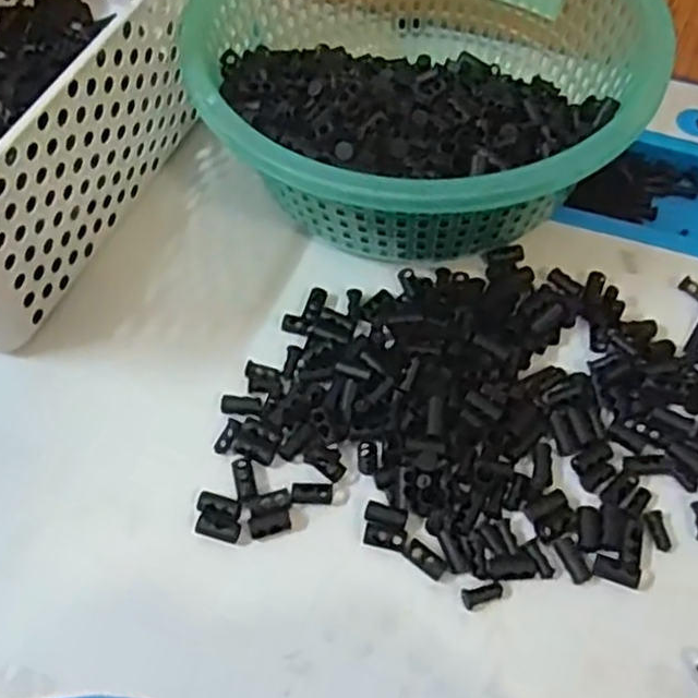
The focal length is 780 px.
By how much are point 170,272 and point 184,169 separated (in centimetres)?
7.3

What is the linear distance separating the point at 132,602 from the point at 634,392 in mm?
238

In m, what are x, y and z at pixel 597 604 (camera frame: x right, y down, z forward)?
(0.100, 0.103, 0.320)

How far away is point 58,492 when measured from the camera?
351 mm

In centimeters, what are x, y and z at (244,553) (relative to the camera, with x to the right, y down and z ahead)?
(-4.3, 8.5, 33.0)

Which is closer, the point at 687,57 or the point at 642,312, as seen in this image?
the point at 642,312

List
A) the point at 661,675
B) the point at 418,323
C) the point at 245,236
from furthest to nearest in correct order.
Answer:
the point at 245,236, the point at 418,323, the point at 661,675

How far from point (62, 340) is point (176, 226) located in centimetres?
9.1

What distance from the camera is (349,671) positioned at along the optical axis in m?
0.31

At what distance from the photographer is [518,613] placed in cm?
31.7

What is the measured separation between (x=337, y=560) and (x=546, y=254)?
0.19m

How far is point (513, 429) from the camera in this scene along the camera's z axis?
351 mm

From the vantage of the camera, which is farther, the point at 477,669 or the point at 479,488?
the point at 479,488

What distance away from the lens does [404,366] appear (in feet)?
1.19

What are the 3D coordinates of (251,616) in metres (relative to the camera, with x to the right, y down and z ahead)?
(-0.039, 0.107, 0.319)

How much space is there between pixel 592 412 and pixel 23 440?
0.26 metres

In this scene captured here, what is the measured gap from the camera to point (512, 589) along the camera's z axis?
0.32m

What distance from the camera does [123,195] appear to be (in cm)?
41.4

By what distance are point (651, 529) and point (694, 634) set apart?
1.65 inches

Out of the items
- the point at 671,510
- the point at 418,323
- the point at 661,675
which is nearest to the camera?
the point at 661,675

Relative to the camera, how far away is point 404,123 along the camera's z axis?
0.37 meters

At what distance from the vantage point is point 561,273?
15.82 inches

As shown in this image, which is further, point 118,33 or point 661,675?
point 118,33
